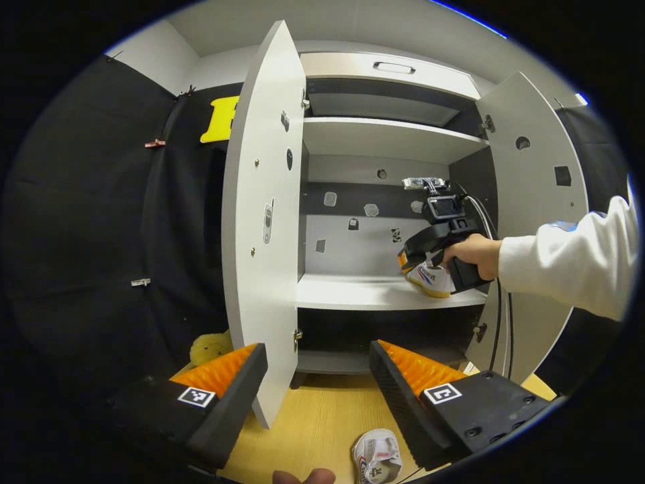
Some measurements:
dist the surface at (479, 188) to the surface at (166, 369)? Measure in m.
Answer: Best guess: 1.528 m.
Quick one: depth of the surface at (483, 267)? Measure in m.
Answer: It's 0.244 m away.
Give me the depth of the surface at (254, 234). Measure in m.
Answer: I'd say 0.208 m.
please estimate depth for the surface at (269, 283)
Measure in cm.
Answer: It's about 26.1 cm away.
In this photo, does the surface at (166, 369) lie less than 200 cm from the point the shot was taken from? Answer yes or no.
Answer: yes
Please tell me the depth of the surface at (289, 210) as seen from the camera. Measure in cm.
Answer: Around 34.1 cm.
